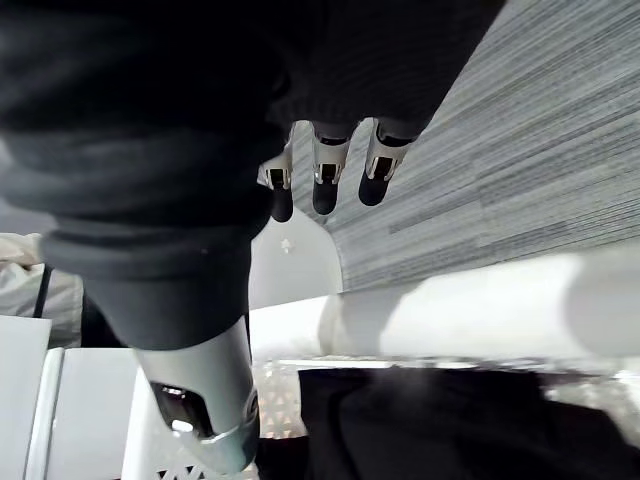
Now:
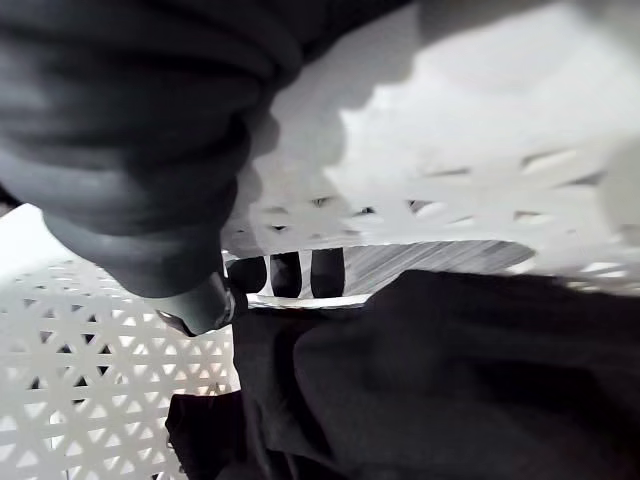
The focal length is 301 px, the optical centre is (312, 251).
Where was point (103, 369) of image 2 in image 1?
out of view
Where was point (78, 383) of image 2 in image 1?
out of view
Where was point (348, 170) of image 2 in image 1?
moved
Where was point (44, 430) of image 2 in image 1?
out of view
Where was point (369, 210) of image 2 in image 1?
moved
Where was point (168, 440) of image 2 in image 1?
out of view
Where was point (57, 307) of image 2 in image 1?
out of view
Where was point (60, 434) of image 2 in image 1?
out of view
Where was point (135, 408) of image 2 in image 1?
out of view
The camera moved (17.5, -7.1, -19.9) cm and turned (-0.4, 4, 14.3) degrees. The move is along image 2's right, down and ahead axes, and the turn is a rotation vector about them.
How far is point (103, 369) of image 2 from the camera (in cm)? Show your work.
Match in image 1: out of view, so can't triangulate
Depth ≈ 17.1 cm
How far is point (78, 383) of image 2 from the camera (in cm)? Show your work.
Match in image 1: out of view, so can't triangulate
Depth ≈ 15.9 cm
